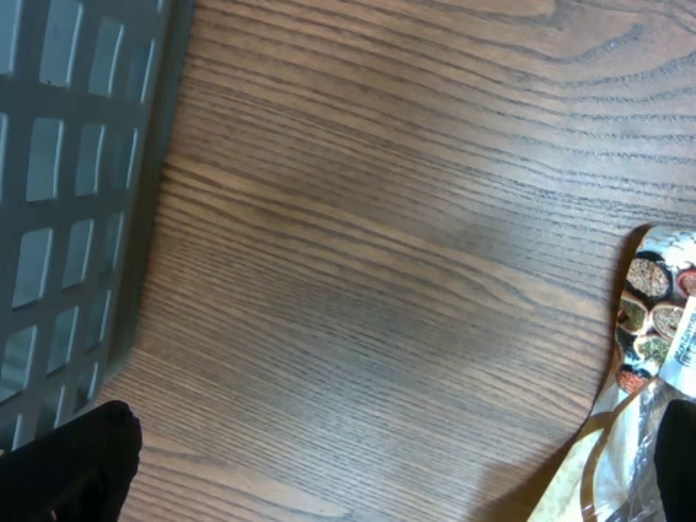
The distance between the camera and the spot at <29, 360> comes out to 177 millimetres.
distance from the spot at <29, 360> to the spot at <123, 121> is roughly 96 millimetres
A string stretched from the spot at <226, 364> to the spot at <87, 357> would measure 71 millimetres.
The spot at <276, 477> lies at roughly 275 millimetres from the camera.
The range from the camera to the spot at <87, 357> is 219 millimetres.
Straight-line distance, the spot at <277, 152> to the spot at <461, 21>: 108 millimetres.
The distance from the camera to the spot at <461, 21> is 213 millimetres.
